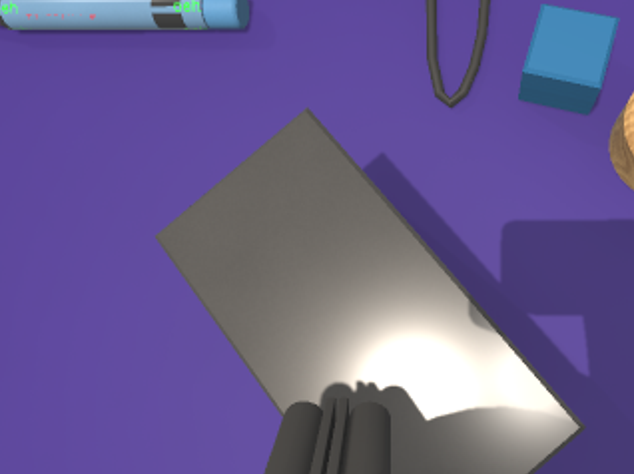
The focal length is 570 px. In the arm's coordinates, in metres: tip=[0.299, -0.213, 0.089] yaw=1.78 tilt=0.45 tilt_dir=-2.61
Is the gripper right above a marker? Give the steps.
Marker: at (112, 10)
Where the gripper would land: (354, 424)
Offset right in the picture ≈ -0.111 m
Offset up in the picture ≈ 0.139 m
Picture right, in the arm's axes = (cos(yaw), sin(yaw)) = (cos(1.78), sin(1.78)) = (-0.208, 0.978)
Picture up, in the arm's axes = (-sin(yaw), cos(yaw)) = (-0.978, -0.208)
Move = offset right × picture right + offset up × picture up = -0.111 × (-0.208, 0.978) + 0.139 × (-0.978, -0.208) = (-0.113, -0.137) m
New position = tip + move = (0.299, -0.213) + (-0.113, -0.137) = (0.186, -0.350) m
Distance to move = √((-0.113)² + (-0.137)²) = 0.178 m
Lined up (within 0.02 m)? 0.178 ≥ 0.02, so no
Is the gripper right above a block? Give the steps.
Block: at (367, 331)
Where the gripper would land: (354, 424)
Offset right in the picture ≈ 0.002 m
Offset up in the picture ≈ 0.019 m
Picture right, in the arm's axes = (cos(yaw), sin(yaw)) = (cos(1.78), sin(1.78)) = (-0.208, 0.978)
Picture up, in the arm's axes = (-sin(yaw), cos(yaw)) = (-0.978, -0.208)
Move = offset right × picture right + offset up × picture up = 0.002 × (-0.208, 0.978) + 0.019 × (-0.978, -0.208) = (-0.019, -0.002) m
New position = tip + move = (0.299, -0.213) + (-0.019, -0.002) = (0.280, -0.215) m
Distance to move = √((-0.019)² + (-0.002)²) = 0.019 m
Lined up (within 0.02 m)? 0.019 < 0.02, so yes
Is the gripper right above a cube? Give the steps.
Cube: at (567, 58)
Where the gripper would land: (354, 424)
Offset right in the picture ≈ 0.055 m
Offset up in the picture ≈ 0.103 m
Picture right, in the arm's axes = (cos(yaw), sin(yaw)) = (cos(1.78), sin(1.78)) = (-0.208, 0.978)
Picture up, in the arm's axes = (-sin(yaw), cos(yaw)) = (-0.978, -0.208)
Move = offset right × picture right + offset up × picture up = 0.055 × (-0.208, 0.978) + 0.103 × (-0.978, -0.208) = (-0.112, 0.032) m
New position = tip + move = (0.299, -0.213) + (-0.112, 0.032) = (0.187, -0.181) m
Distance to move = √((-0.112)² + 0.032²) = 0.116 m
Lined up (within 0.02 m)? 0.116 ≥ 0.02, so no
